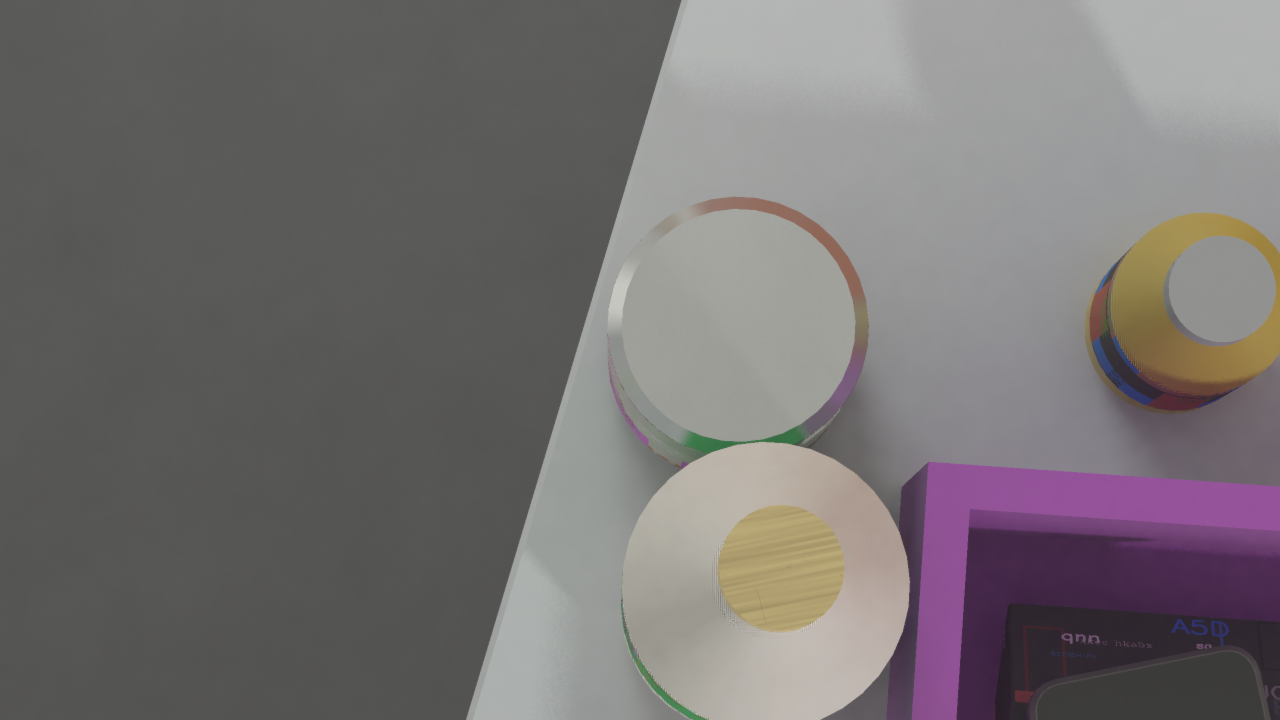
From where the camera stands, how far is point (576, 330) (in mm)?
2014

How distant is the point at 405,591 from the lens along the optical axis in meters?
2.004

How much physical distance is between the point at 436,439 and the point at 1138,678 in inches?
29.37

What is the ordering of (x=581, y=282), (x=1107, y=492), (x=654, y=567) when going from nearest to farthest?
(x=654, y=567)
(x=1107, y=492)
(x=581, y=282)

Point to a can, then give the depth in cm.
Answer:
[734, 330], 127.7 cm

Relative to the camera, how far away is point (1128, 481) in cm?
126.4

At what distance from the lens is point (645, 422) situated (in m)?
1.293

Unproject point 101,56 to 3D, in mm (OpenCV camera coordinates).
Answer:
(-241, -136, 2024)

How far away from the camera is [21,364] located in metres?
2.012

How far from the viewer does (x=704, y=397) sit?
1275 mm

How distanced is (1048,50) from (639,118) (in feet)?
2.099

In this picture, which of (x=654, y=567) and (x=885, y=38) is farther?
(x=885, y=38)

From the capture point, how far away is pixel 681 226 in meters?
1.280

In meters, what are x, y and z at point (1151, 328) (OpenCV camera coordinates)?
(0.146, -0.009, 1.291)

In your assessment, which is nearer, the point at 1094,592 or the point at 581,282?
the point at 1094,592

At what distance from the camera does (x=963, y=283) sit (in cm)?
138.9

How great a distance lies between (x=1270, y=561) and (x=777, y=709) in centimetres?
25.5

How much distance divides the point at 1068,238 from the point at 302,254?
0.687m
